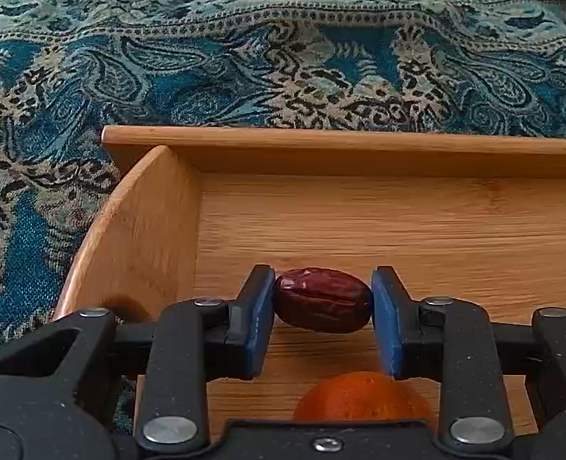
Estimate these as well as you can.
How far off is the surface at (354, 328) from the surface at (352, 357) (centimetres)? -> About 2.7 cm.
what depth is the surface at (352, 357) at
In centimetres, please. -> Estimated at 17.0 cm.
Where along the depth axis is the surface at (398, 27), counting from the camera (centimetres)? -> About 29.2 cm.
What's the depth to the surface at (102, 406) (centimetres)? -> About 8.4 cm from the camera.
Estimate the extra distance from the camera to the surface at (434, 230) compared with the surface at (175, 372). In centimetres, please. -> Looks like 12.5 cm.
How far does the surface at (354, 328) lie from the point of view of this shot (centimetres)? -> I'd say 14.8 cm.
depth of the surface at (241, 79)
In centimetres, please. -> The surface at (241, 79) sits about 27.1 cm away.
